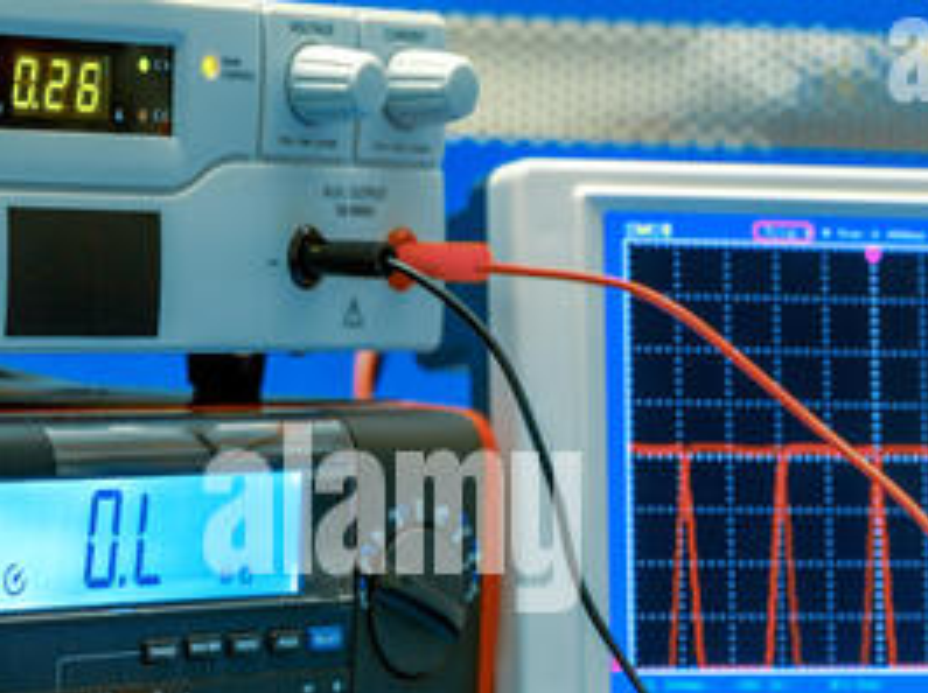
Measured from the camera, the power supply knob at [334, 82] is 1.23 m away.
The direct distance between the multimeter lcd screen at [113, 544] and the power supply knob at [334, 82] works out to 0.17 m.
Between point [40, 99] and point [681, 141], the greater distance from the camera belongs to point [681, 141].
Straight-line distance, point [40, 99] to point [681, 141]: 0.42 m.
